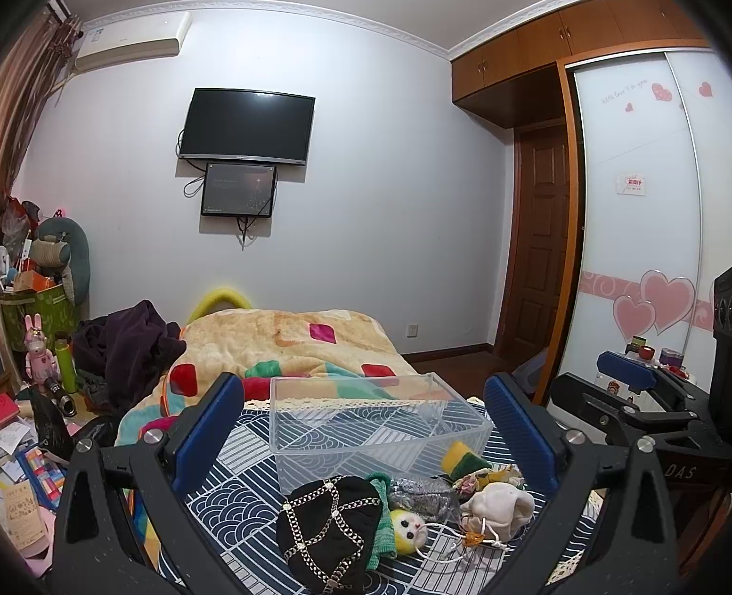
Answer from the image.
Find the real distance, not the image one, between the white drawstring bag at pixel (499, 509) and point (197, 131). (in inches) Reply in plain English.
My estimate is 69.0 inches.

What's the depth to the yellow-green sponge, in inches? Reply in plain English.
Estimated at 10.4 inches.

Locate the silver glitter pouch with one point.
(424, 493)

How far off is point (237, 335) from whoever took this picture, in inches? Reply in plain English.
That's 30.9 inches.

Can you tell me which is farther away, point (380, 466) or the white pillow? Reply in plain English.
I can't find the white pillow in this picture.

